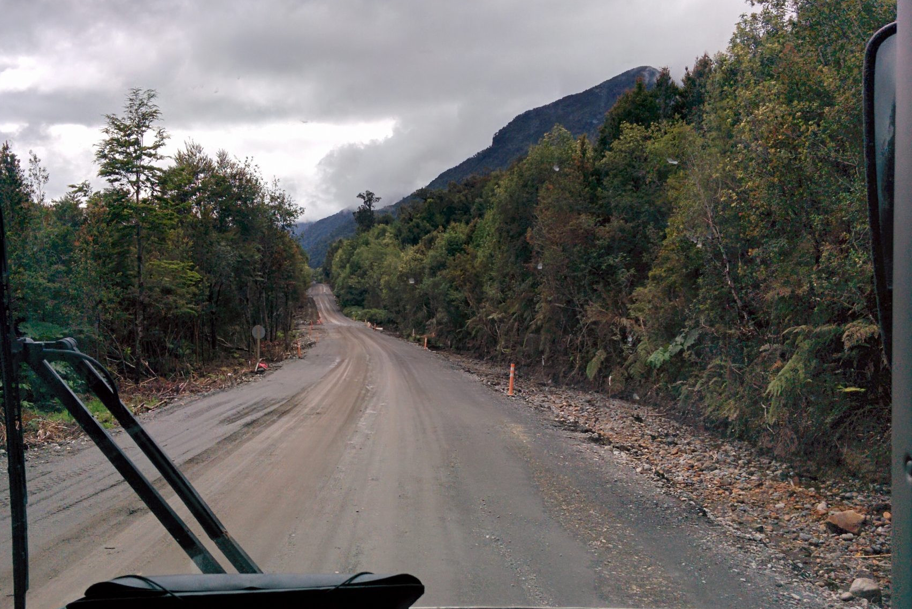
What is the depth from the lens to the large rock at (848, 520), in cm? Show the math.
Edges: (827, 516), (860, 529)
Physical size across the view ≈ 30.0 cm
Size in the image = √((860 - 827)² + (529 - 516)²) = 35 px
Focal length ≈ 640 px
Depth = focal length × physical size / size in the image = 640 × 30.0 / 35 = 548.6 cm
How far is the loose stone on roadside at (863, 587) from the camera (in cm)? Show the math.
Edges: (848, 589), (882, 589)
Physical size across the view ≈ 21.6 cm
Size in the image = 882 - 848 = 34 px
Depth = focal length × physical size / size in the image = 640 × 21.6 / 34 = 406.6 cm
